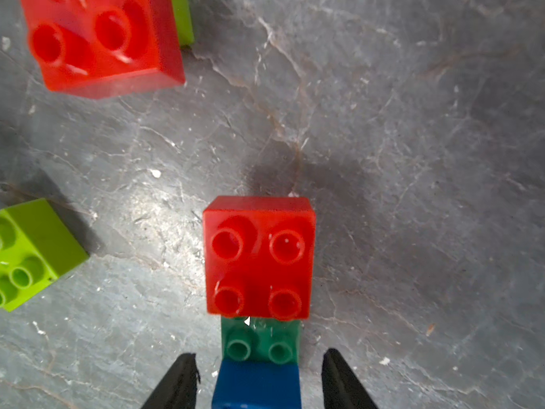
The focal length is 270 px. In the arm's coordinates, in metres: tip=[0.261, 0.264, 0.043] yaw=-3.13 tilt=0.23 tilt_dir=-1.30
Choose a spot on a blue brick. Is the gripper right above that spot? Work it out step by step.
Blue brick: pixel (258, 396)
Where the gripper would land: (258, 377)
Gap right in the picture ~ 0.001 m
Gap up in the picture ~ -0.003 m
Picture right, in the arm's axes = (cos(yaw), sin(yaw)) = (cos(-3.13), sin(-3.13)) = (-1.000, -0.012)
Picture up, in the arm's axes = (-sin(yaw), cos(yaw)) = (0.012, -1.000)
Move = gap right * picture right + gap up * picture up = 0.001 * (-1.000, -0.012) + (-0.003) * (0.012, -1.000) = (-0.001, 0.003) m
Target = tip + move = (0.261, 0.264) + (-0.001, 0.003) = (0.260, 0.267) m
Distance to move = sqrt((-0.001)**2 + 0.003**2) = 0.003 m
Lined up (within 0.02 m)? 0.003 < 0.02, so yes
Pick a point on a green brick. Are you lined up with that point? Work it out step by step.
Green brick: pixel (20, 253)
Where the gripper would land: (258, 377)
Gap right in the picture ~ -0.095 m
Gap up in the picture ~ 0.036 m
Picture right, in the arm's axes = (cos(yaw), sin(yaw)) = (cos(-3.13), sin(-3.13)) = (-1.000, -0.012)
Picture up, in the arm's axes = (-sin(yaw), cos(yaw)) = (0.012, -1.000)
Move = gap right * picture right + gap up * picture up = -0.095 * (-1.000, -0.012) + 0.036 * (0.012, -1.000) = (0.095, -0.035) m
Target = tip + move = (0.261, 0.264) + (0.095, -0.035) = (0.356, 0.229) m
Distance to move = sqrt(0.095**2 + (-0.035)**2) = 0.101 m
Lined up (within 0.02 m)? 0.101 >= 0.02, so no
